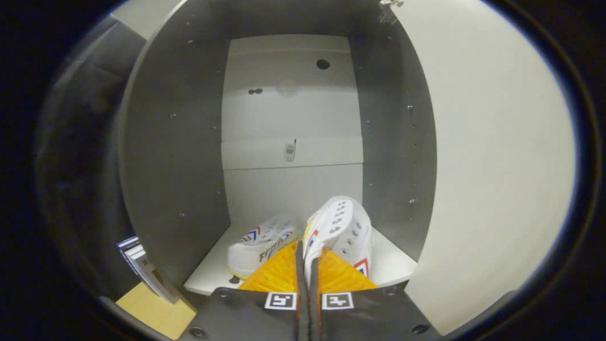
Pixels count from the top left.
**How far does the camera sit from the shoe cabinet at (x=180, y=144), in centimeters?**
In camera coordinates, the shoe cabinet at (x=180, y=144) has a depth of 24.3 cm.

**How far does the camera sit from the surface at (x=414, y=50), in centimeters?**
In camera coordinates, the surface at (x=414, y=50) has a depth of 17.1 cm.

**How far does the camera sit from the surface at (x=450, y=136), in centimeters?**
In camera coordinates, the surface at (x=450, y=136) has a depth of 15.1 cm.

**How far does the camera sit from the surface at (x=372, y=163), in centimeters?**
In camera coordinates, the surface at (x=372, y=163) has a depth of 39.9 cm.

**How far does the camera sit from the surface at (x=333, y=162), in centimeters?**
In camera coordinates, the surface at (x=333, y=162) has a depth of 44.9 cm.

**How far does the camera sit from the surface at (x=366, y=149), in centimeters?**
In camera coordinates, the surface at (x=366, y=149) has a depth of 42.8 cm.

